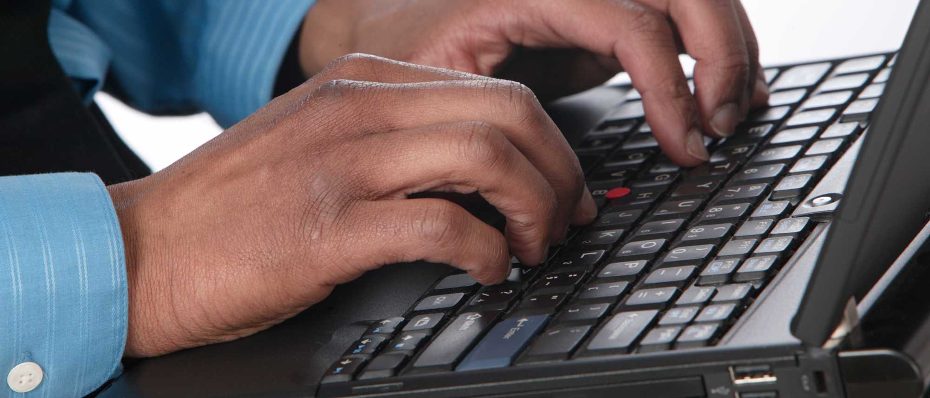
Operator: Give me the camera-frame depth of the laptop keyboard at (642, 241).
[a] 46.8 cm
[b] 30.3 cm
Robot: a
